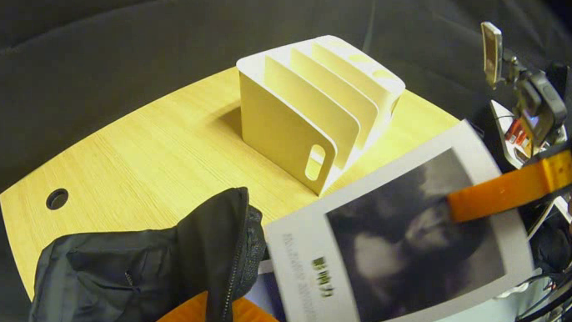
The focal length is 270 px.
Can you see whether the schoolbag at 140,279 or the wooden bench at 153,153 is farther from the camera? The wooden bench.
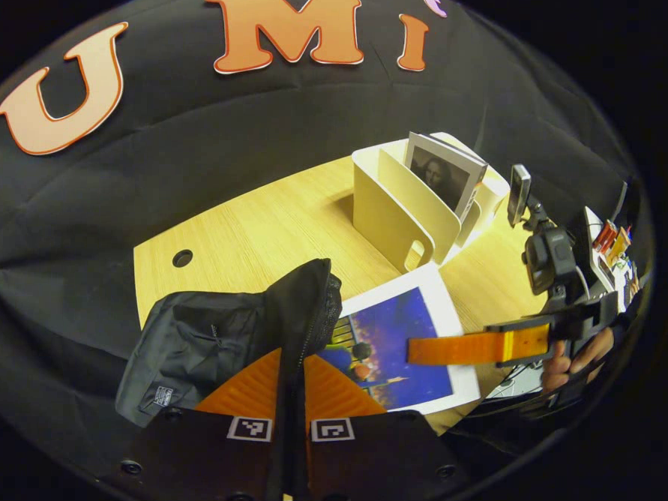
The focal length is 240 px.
Can you see whether the spot at 132,290 or the shelf at 404,210 is farther from the camera? The spot at 132,290.
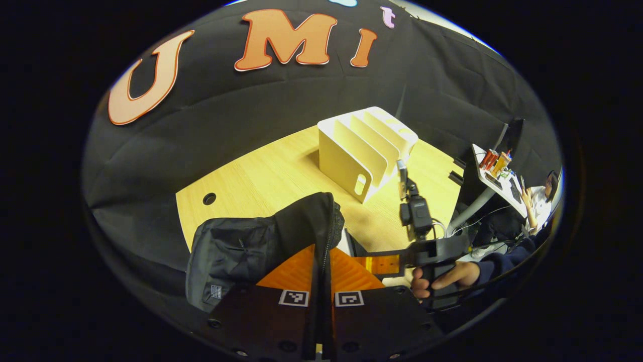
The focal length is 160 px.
Can you see whether the spot at 210,172 or the spot at 189,138 is farther from the camera? The spot at 210,172.
